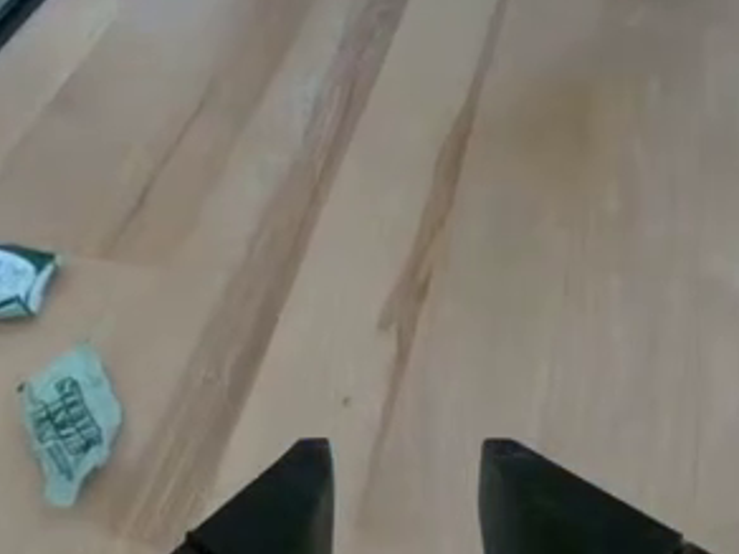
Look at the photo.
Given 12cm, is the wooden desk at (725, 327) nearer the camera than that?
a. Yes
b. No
b

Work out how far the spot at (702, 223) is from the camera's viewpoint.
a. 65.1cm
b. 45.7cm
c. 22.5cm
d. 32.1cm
d

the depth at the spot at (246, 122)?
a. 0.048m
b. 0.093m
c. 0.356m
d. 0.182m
c

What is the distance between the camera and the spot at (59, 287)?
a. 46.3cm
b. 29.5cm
b

